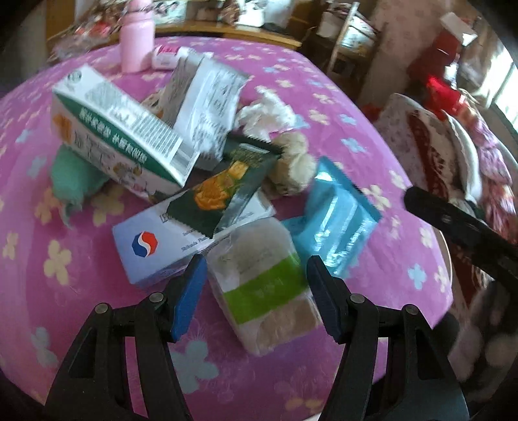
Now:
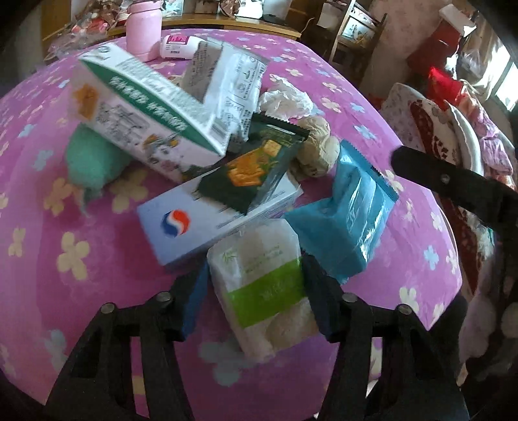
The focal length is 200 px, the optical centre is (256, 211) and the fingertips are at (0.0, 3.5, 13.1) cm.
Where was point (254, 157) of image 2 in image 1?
[219, 180]
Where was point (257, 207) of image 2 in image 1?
[223, 229]
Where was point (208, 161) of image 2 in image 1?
[169, 189]
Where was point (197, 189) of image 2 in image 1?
[165, 212]
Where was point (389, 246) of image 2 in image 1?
[368, 266]
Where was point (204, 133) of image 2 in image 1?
[164, 164]
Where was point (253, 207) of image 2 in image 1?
[219, 229]
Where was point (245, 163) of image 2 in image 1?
[210, 186]
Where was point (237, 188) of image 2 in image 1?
[202, 212]
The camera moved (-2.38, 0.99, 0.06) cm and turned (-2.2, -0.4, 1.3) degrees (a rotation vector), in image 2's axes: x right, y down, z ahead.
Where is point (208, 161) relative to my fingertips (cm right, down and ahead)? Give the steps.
Same point in image 1: (169, 189)
Lens distortion: too large to triangulate
Estimated depth ≈ 12.0 cm
Right of the camera ≈ -3.1 cm
Down from the camera ≈ -3.2 cm
From the fingertips = (right, down, depth) − fingertips = (-3.1, -3.2, 12.0) − (0.0, 3.5, 13.1) = (-3.1, -6.7, -1.1) cm
Between the fingers? no
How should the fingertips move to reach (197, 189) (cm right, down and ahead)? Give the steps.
Same point in image 1: (165, 212)
Lens distortion: too large to triangulate
Estimated depth ≈ 12.8 cm
Right of the camera = (x − centre x) × depth ÷ focal length = (197 − 256) × 12.8 ÷ 200 = -3.8 cm
Down from the camera = (y − centre y) × depth ÷ focal length = (189 − 211) × 12.8 ÷ 200 = -1.4 cm
From the fingertips = (right, down, depth) − fingertips = (-3.8, -1.4, 12.8) − (0.0, 3.5, 13.1) = (-3.8, -4.9, -0.3) cm
Between the fingers? no
